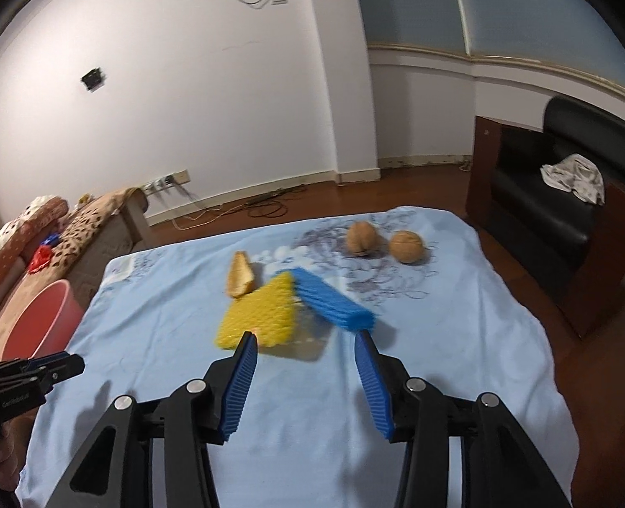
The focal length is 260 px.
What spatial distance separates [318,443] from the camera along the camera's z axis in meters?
0.134

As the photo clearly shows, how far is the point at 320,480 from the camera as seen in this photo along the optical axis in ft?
0.371

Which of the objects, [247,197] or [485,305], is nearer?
[485,305]

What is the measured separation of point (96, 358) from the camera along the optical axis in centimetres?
20.1

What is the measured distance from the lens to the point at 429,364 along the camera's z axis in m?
0.167

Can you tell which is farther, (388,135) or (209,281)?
(388,135)

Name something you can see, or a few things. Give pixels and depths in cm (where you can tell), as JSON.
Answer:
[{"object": "blue foam net", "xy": [333, 305]}, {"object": "blue tablecloth", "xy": [310, 407], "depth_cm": 15.7}, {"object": "black chair", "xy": [561, 215]}, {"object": "crumpled cloth", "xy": [574, 177]}, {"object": "orange peel", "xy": [240, 275], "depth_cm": 26.4}, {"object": "pink bin", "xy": [44, 323]}]

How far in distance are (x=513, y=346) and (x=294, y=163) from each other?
1.699 m

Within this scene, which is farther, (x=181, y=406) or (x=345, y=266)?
(x=345, y=266)

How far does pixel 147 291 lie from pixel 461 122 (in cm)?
234.0

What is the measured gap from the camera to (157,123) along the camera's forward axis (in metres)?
1.321

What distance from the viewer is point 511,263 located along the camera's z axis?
88.4 centimetres

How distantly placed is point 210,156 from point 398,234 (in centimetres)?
163.0

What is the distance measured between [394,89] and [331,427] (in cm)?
198.4

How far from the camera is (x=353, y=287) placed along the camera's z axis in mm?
246

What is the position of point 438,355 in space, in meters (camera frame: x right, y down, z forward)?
(0.097, 0.077, 0.171)

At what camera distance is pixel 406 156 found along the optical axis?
184.5cm

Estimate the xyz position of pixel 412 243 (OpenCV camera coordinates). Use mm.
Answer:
(100, -12, 246)
